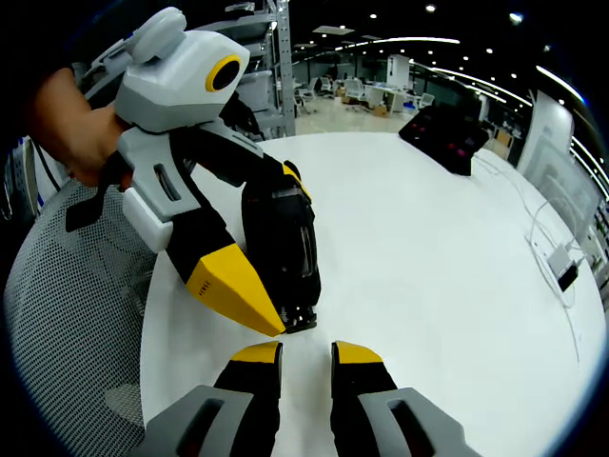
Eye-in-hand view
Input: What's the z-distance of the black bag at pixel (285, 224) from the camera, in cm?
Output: 12.8
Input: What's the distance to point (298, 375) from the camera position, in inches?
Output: 4.8
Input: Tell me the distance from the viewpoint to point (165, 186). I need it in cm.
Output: 7.5
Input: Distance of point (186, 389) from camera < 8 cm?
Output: no
